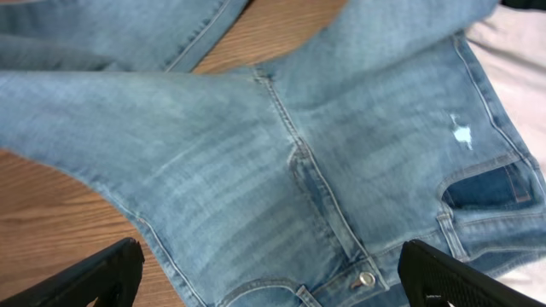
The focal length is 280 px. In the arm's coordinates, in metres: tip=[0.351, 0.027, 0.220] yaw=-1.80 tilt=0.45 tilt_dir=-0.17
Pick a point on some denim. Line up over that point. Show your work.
Denim: at (287, 163)
Going straight down, the gripper lands at: (277, 186)
Offset right in the picture ~ 0.011 m
Offset up in the picture ~ 0.027 m
Picture right, in the arm's axes = (cos(yaw), sin(yaw)) = (cos(-1.80), sin(-1.80)) = (-0.227, -0.974)
Picture up, in the arm's axes = (-sin(yaw), cos(yaw)) = (0.974, -0.227)
Move = offset right * picture right + offset up * picture up = 0.011 * (-0.227, -0.974) + 0.027 * (0.974, -0.227) = (0.024, -0.017) m
Goal = tip + move = (0.351, 0.027) + (0.024, -0.017) = (0.375, 0.010) m
Length of the move = sqrt(0.024**2 + (-0.017)**2) = 0.029 m
Lined up already (within 0.02 m)? 0.029 >= 0.02, so no
